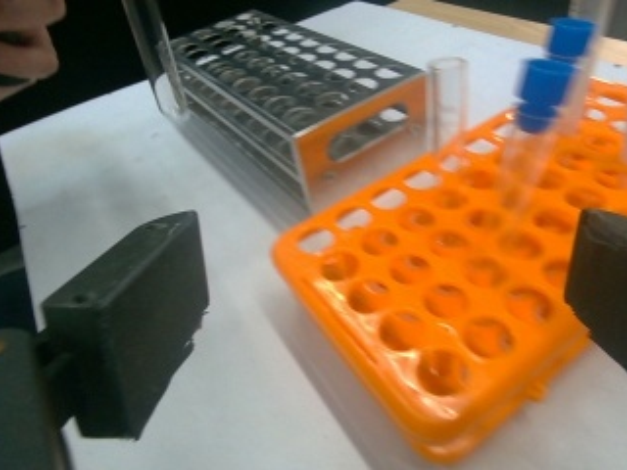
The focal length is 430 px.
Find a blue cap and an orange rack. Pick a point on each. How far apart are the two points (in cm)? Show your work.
Blue cap: pixel (571, 34), depth ≈ 15.6 cm
Orange rack: pixel (430, 292), depth ≈ 17.7 cm
Difference across the image ≈ 10.9 cm
Depth difference = 17.7 - 15.6 = 2.1 cm
Distance = sqrt(difference across the image^2 + depth difference^2) = sqrt(10.9^2 + 2.1^2) = 11.1 cm
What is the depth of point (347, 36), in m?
0.532
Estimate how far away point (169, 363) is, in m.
0.080
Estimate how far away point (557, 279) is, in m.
0.177
